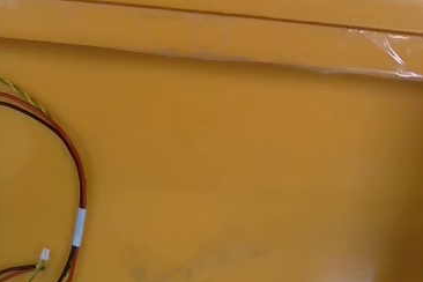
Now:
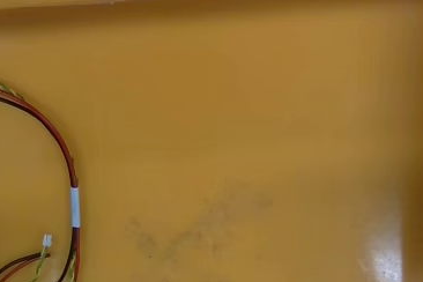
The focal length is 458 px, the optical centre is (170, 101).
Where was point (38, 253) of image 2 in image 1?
[33, 265]
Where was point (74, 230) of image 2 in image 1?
[73, 249]
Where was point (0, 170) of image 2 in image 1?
[13, 180]
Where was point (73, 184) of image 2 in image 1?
[81, 204]
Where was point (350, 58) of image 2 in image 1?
[358, 132]
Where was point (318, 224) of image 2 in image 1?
[302, 279]
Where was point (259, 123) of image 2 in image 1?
[266, 177]
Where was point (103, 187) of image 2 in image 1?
[109, 212]
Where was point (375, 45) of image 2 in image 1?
[382, 125]
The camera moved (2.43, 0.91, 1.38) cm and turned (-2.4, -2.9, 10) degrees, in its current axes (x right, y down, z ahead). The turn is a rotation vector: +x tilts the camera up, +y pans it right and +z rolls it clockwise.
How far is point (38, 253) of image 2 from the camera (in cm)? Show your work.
Same point in image 1: (33, 265)
Lens distortion: small
Corrected for the turn = (33, 265) rotated by (2.4, 2.9, -10) degrees = (88, 261)
Disparity in x = 88 - 38 = 50 px
Pixels from centre = 88 - 170 = -82 px
Depth = (focal length * move right - pixels from centre * move ahead) / disparity = (458 * 2.43 - (-82) * 1.38) / 50 = (1112.94 - (-113.16)) / 50 = 1226.1 / 50 = 24.5 cm
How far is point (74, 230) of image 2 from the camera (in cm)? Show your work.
Same point in image 1: (73, 249)
Lens distortion: small
Corrected for the turn = (73, 249) rotated by (2.4, 2.9, -10) degrees = (123, 239)
Disparity in x = 123 - 74 = 49 px
Pixels from centre = 123 - 170 = -47 px
Depth = (focal length * move right - pixels from centre * move ahead) / disparity = (458 * 2.43 - (-47) * 1.38) / 49 = (1112.94 - (-64.86)) / 49 = 1177.8 / 49 = 24.0 cm
